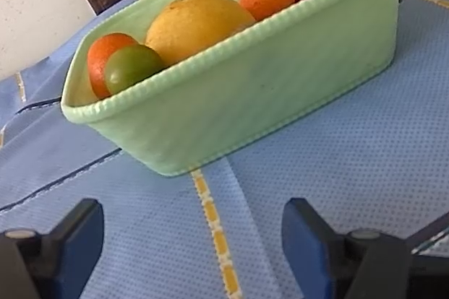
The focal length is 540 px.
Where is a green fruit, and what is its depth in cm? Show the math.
Position in the image: (131, 64)
Endpoints: (103, 78), (154, 52)
Size in the image = √((154 − 103)² + (78 − 52)²) = 57 px
Real size ≈ 2.6 cm
Distance from the camera = focal length × real size ÷ size in the image = 540 × 2.6 ÷ 57 = 24.6 cm
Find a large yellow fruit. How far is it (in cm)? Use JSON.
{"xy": [200, 18], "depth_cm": 25.4}
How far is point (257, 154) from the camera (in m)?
0.229
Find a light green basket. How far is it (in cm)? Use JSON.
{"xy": [301, 58], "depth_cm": 21.7}
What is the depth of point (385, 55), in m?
0.233
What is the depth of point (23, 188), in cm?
31.5
